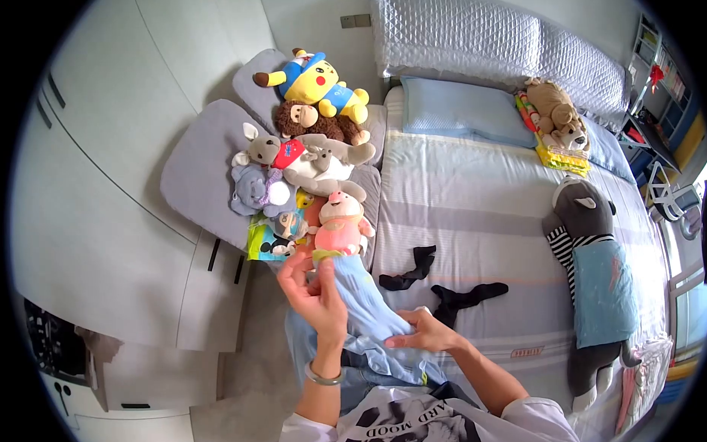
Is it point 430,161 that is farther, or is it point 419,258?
point 430,161

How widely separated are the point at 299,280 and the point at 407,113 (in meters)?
0.933

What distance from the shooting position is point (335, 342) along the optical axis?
0.980 feet

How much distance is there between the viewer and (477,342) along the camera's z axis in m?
0.552

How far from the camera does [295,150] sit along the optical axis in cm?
62.2

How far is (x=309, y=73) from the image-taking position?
0.768 meters

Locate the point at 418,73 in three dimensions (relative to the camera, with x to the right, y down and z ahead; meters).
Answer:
(0.340, -0.804, 1.040)

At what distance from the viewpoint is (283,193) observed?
25.50 inches

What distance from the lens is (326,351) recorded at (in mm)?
301

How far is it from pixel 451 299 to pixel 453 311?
0.039 metres

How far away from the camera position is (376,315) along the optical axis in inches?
13.11

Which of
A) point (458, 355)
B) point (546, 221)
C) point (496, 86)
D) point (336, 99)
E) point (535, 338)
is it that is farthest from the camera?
point (496, 86)

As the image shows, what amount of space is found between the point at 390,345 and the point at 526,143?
3.598 feet

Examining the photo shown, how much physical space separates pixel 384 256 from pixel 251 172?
0.472 metres

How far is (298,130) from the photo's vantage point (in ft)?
2.680

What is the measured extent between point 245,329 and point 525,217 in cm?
138.1

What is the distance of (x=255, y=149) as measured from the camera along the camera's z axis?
0.572 metres

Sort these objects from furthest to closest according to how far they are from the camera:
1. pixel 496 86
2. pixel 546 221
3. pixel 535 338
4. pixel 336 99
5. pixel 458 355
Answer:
pixel 496 86
pixel 336 99
pixel 546 221
pixel 535 338
pixel 458 355

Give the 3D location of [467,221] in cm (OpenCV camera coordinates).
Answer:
(39.5, -0.3, 73.8)

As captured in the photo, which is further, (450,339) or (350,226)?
(350,226)

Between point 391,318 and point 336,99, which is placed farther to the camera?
point 336,99

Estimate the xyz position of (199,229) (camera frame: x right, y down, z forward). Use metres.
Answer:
(-0.624, 0.028, 0.788)

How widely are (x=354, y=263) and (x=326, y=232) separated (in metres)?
0.329
